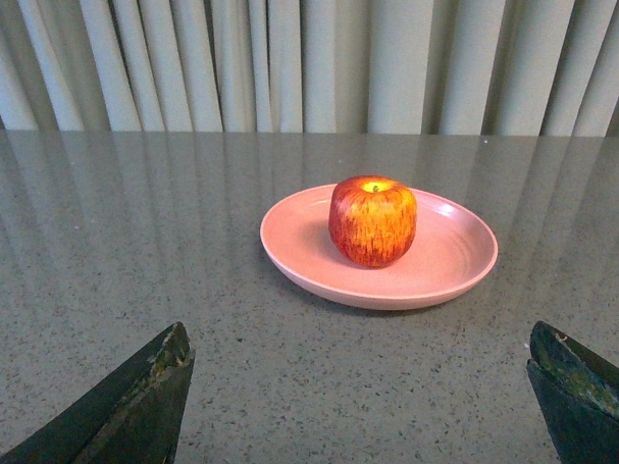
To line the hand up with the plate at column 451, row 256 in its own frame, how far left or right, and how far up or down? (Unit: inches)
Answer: right by 4.2 inches, down by 4.5 inches
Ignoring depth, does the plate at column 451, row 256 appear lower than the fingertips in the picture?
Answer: no
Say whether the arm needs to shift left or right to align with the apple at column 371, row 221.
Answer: right
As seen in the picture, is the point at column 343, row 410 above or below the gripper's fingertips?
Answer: below
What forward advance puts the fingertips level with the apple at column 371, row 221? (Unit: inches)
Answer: 7.4 inches
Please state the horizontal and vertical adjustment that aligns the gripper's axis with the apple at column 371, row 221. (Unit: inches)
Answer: right by 1.3 inches, down by 2.6 inches
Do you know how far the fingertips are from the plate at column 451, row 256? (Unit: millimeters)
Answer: 268 millimeters
